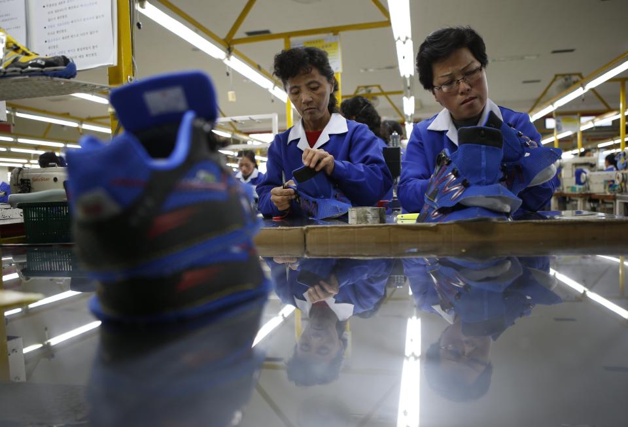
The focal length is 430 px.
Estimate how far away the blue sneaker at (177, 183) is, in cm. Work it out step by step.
Opposite edges: (129, 82), (187, 318)
True size across the view ~ 22.7 cm
Size in the image = sqrt((187 - 129)**2 + (318 - 82)**2) = 243 px
Depth = focal length * true size / size in the image = 430 * 22.7 / 243 = 40.2 cm
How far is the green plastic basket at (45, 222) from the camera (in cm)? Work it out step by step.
Opposite edges: (23, 222), (70, 222)
True size across the view ~ 16.2 cm
Size in the image = 70 - 23 = 47 px
Depth = focal length * true size / size in the image = 430 * 16.2 / 47 = 148.2 cm
